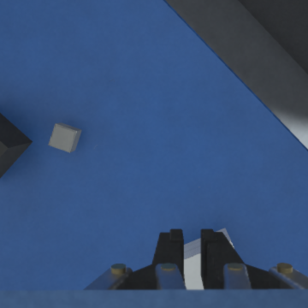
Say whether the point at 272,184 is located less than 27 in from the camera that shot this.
Yes
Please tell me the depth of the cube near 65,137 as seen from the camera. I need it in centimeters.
About 31.6 cm
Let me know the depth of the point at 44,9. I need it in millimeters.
About 322 mm
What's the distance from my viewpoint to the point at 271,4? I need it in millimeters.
About 990 mm
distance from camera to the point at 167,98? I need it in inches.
About 12.9 in
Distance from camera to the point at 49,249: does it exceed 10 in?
Yes
